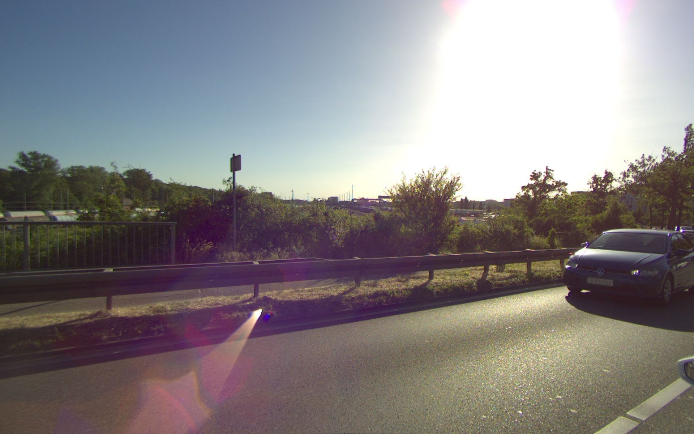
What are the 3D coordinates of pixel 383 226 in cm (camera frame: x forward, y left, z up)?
(1168, -110, -21)

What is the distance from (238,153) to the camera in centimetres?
826

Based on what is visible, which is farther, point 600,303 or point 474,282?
point 474,282

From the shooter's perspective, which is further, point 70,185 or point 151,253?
point 70,185

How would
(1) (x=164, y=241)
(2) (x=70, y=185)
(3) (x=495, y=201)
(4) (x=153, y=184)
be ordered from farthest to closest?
(3) (x=495, y=201) → (4) (x=153, y=184) → (2) (x=70, y=185) → (1) (x=164, y=241)

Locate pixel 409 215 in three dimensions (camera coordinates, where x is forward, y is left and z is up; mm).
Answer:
(13233, -2228, 150)

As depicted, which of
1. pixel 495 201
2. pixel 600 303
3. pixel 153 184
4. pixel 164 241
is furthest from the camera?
pixel 495 201

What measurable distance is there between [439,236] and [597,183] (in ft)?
106

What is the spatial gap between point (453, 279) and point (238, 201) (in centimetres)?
576

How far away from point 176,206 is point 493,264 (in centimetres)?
834

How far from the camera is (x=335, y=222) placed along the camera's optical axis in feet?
34.8

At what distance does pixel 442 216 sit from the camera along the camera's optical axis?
1323 cm

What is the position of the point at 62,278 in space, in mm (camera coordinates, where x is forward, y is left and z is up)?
(4279, 3450, -678)

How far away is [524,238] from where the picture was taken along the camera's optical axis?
56.5 feet

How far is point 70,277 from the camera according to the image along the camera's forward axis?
4338mm

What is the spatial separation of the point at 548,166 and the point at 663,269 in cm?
3236

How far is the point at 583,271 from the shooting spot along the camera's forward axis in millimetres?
8013

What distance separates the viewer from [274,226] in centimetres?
1016

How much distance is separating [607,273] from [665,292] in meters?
1.08

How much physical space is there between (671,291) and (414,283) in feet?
17.1

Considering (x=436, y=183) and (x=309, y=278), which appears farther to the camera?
(x=436, y=183)

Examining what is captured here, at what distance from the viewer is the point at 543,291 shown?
24.3 ft

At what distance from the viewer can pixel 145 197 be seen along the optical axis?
12127 millimetres
